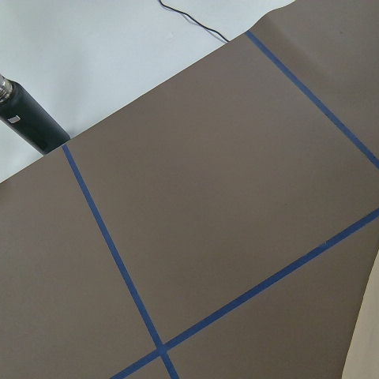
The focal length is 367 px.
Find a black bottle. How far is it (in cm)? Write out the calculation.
Position in the image: (17, 111)
Endpoints: (6, 123), (32, 97)
Apparent size = sqrt((32 - 6)^2 + (123 - 97)^2) = 37 px
Physical size ≈ 6.5 cm
Depth = focal length * physical size / apparent size = 367 * 6.5 / 37 = 64.5 cm
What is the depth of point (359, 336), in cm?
45.4
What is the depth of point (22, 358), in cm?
53.7
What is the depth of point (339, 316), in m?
0.47
